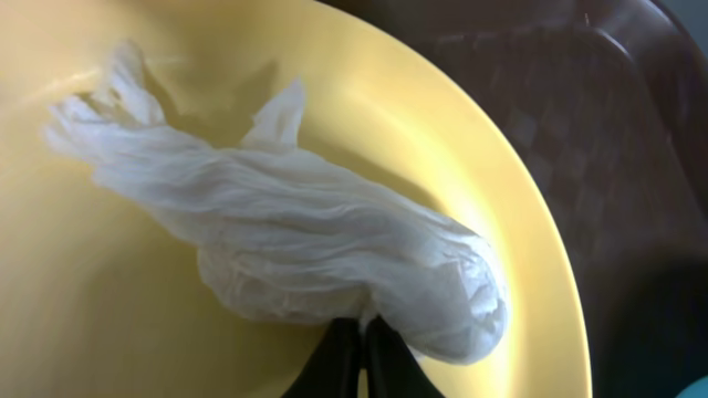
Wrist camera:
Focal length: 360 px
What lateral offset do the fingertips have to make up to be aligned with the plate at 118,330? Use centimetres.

left by 5.8

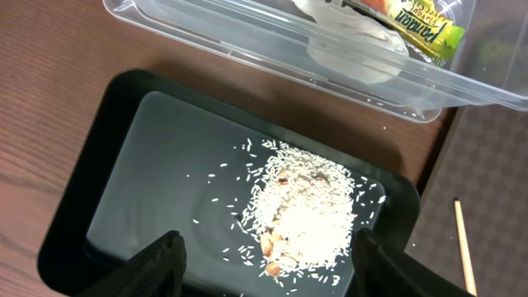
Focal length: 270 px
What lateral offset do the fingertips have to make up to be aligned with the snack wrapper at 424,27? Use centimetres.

right by 14.4

